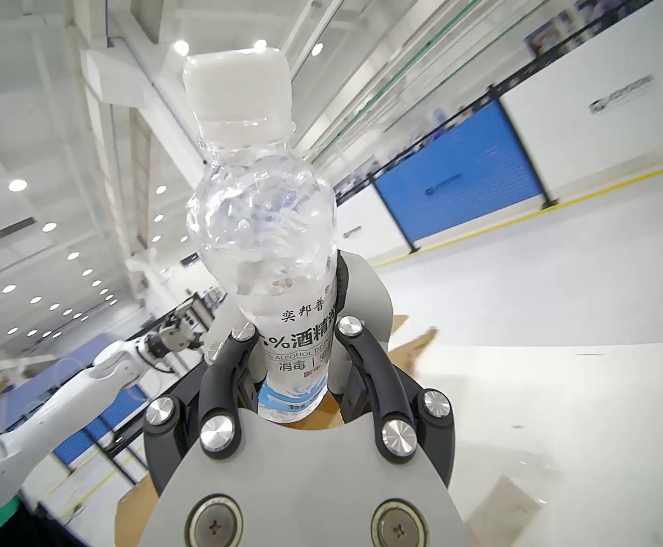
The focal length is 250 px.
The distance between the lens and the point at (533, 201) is 2.2 meters.
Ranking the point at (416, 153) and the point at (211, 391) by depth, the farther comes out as the point at (416, 153).
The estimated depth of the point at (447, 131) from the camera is 2.4 meters.
